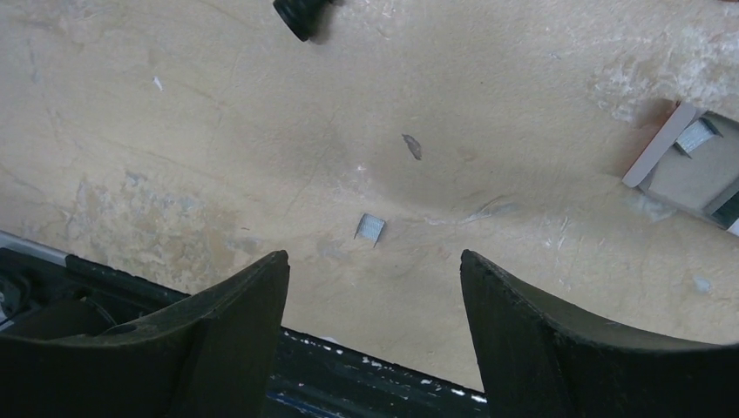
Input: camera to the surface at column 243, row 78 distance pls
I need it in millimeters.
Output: About 195 mm.
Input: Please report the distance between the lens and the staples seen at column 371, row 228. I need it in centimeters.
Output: About 21 cm.
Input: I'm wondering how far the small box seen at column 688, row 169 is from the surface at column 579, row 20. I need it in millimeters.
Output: Around 78 mm.
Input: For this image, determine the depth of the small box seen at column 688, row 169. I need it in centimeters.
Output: The small box seen at column 688, row 169 sits about 16 cm away.
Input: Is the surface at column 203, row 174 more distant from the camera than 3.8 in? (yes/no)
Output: yes
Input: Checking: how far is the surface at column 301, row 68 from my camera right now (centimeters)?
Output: That's 19 cm.
